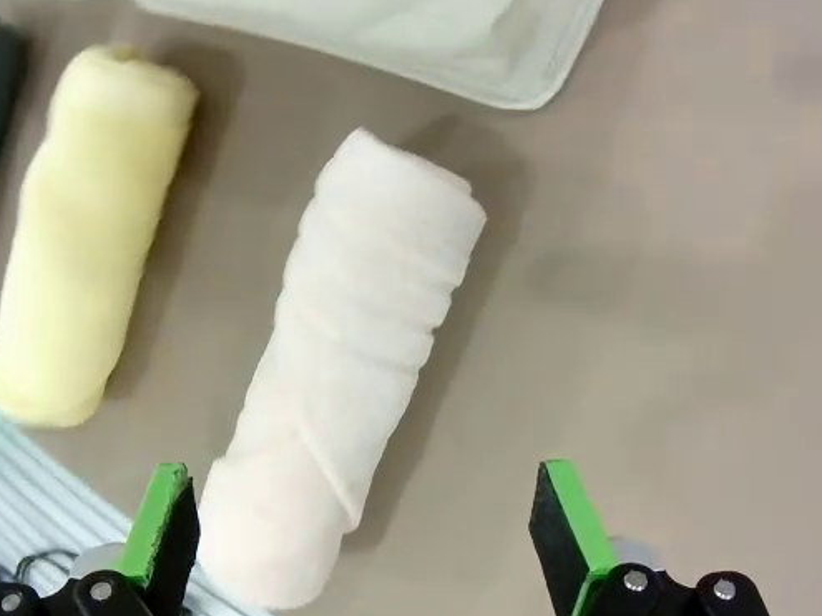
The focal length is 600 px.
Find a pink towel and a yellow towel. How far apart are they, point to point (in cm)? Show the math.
Pink towel: pixel (349, 357), depth ≈ 24.5 cm
Yellow towel: pixel (93, 236), depth ≈ 29.4 cm
Offset in the image plane ≈ 15.2 cm
Depth offset = 29.4 - 24.5 = 4.9 cm
Total distance = √(offset in the image plane² + depth offset²) = √(15.2² + 4.9²) = 16.0 cm
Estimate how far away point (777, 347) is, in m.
0.245
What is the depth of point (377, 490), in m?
0.315
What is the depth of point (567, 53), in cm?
25.5
